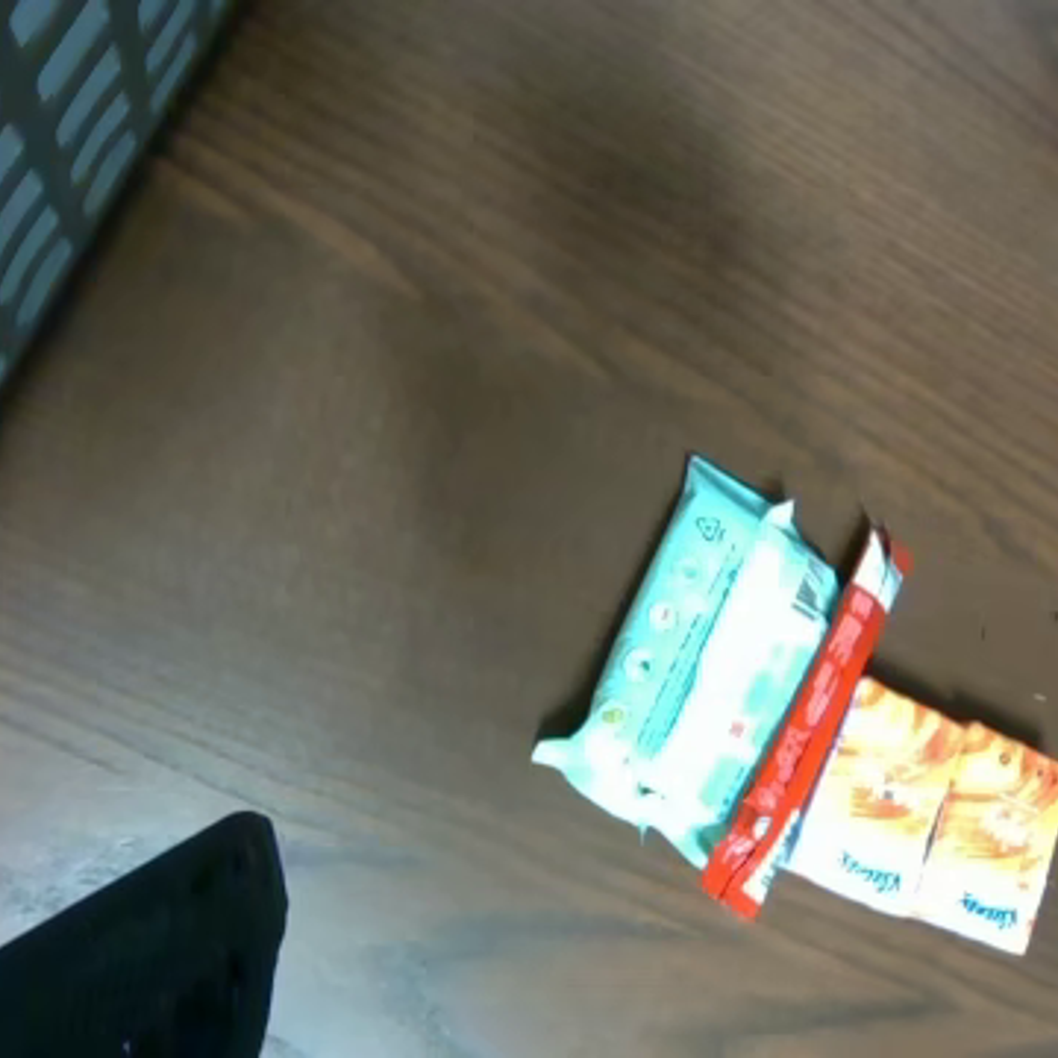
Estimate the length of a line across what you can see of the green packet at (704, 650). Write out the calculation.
Real size: about 12.9 cm
Edges: (616, 816), (784, 503)
Size in pixels = sqrt((784 - 616)^2 + (816 - 503)^2) = 355 px
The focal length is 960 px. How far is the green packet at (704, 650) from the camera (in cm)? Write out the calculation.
Depth = focal length * real size / size in pixels = 960 * 12.9 / 355 = 34.9 cm
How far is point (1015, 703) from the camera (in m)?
0.40
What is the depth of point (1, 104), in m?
0.18
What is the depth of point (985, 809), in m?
0.36
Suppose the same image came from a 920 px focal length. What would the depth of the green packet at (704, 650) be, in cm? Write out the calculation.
Depth = focal length * real size / size in pixels = 920 * 12.9 / 355 = 33.4 cm
